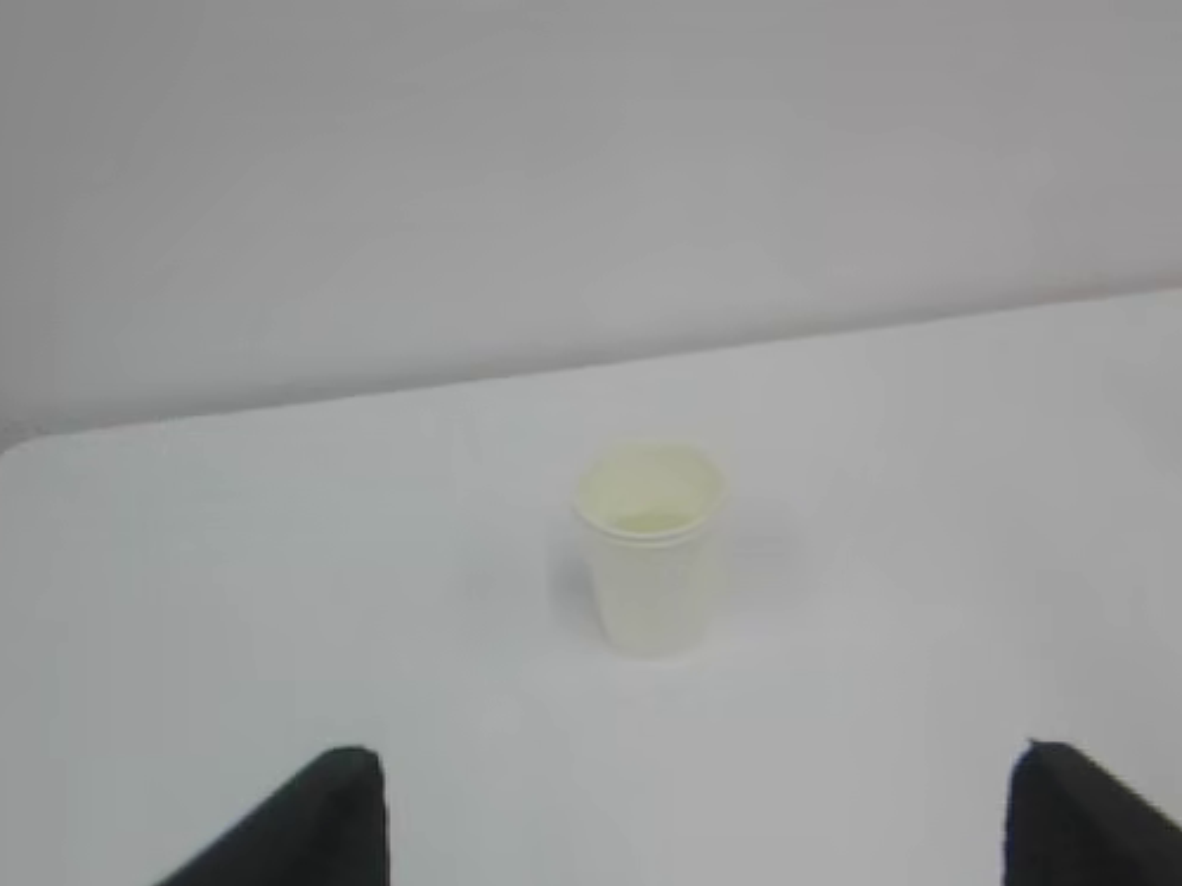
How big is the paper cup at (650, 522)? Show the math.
True span: about 10.1 cm
Edges: (650, 443), (650, 655)
Span in pixels = 655 - 443 = 212 px
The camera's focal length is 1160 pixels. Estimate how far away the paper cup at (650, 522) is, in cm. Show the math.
Distance = focal length * true span / span in pixels = 1160 * 10.1 / 212 = 55.3 cm
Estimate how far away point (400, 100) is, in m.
0.659
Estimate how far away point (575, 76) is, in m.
0.668
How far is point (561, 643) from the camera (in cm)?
56.2
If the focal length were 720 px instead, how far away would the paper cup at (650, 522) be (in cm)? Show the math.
Distance = focal length * true span / span in pixels = 720 * 10.1 / 212 = 34.3 cm
